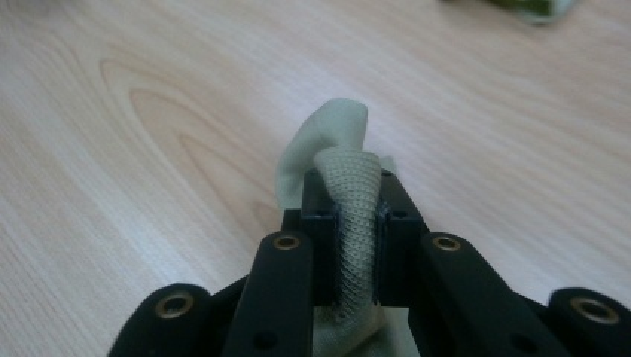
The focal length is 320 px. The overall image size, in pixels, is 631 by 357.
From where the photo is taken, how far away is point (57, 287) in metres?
0.125

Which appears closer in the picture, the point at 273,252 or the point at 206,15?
the point at 273,252

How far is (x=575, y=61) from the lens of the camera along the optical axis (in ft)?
0.521

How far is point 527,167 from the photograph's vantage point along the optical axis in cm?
13.9

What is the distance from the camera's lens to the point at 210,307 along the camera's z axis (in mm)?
60

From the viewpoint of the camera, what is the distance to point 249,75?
0.530 ft

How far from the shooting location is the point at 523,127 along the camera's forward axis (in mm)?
147

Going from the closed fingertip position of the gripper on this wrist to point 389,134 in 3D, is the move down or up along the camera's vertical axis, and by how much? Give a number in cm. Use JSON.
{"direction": "up", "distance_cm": 2.9}

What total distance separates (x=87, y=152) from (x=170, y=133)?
0.038 m

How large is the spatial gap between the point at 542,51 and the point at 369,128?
0.327 ft

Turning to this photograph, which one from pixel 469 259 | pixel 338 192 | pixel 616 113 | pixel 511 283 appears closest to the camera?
pixel 469 259

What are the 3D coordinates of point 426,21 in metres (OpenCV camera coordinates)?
(0.060, -0.084, 0.171)

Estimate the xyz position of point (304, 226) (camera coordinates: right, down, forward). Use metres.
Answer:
(-0.002, 0.012, 0.079)

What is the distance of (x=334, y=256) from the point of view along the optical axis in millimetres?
80

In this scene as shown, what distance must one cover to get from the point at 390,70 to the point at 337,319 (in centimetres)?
12.2

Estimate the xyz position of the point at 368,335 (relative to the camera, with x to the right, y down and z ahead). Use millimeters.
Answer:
(16, 45, 93)

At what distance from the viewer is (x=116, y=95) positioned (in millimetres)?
158

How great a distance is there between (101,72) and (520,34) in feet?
0.710

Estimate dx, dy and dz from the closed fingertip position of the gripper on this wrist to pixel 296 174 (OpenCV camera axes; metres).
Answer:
(-0.015, -0.010, 0.004)

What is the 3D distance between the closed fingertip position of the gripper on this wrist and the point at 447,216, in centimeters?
5.1

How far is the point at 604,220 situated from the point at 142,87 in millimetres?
215

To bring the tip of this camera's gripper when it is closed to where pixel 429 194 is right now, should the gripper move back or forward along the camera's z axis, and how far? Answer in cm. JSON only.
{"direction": "forward", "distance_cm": 2.4}

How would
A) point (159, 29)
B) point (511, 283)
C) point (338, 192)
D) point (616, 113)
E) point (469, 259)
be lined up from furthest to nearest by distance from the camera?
1. point (159, 29)
2. point (616, 113)
3. point (511, 283)
4. point (338, 192)
5. point (469, 259)

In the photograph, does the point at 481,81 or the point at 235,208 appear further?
the point at 481,81

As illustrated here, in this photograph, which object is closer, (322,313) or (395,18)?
(322,313)

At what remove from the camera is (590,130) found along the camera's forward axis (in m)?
0.144

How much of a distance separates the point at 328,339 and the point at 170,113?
12.4 cm
